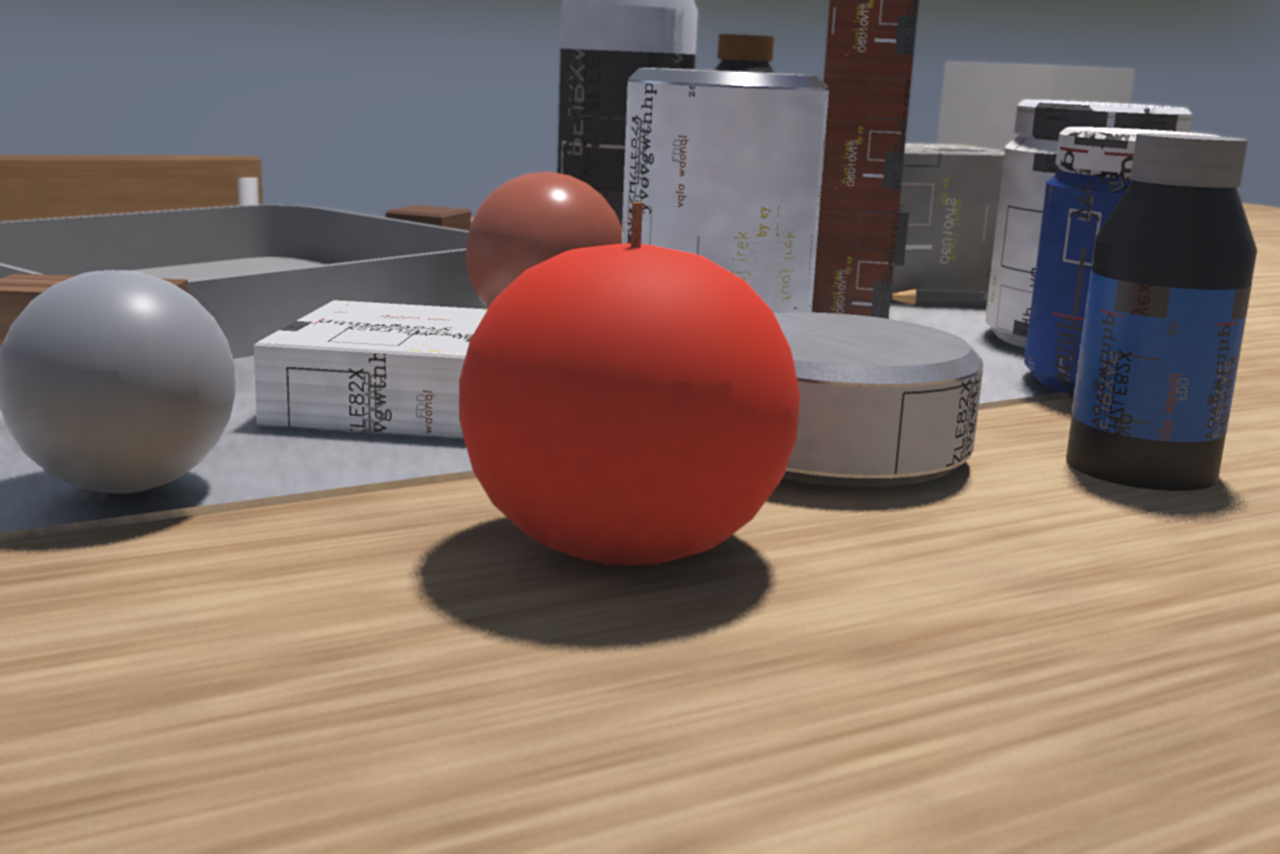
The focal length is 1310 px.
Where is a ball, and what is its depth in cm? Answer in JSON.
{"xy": [116, 381], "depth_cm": 30.7}
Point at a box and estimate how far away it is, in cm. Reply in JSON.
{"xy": [366, 370], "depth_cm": 39.3}
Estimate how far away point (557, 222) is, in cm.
51.3
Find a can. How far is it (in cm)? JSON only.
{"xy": [880, 400], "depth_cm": 35.7}
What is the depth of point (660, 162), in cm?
46.5
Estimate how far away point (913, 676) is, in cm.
25.9
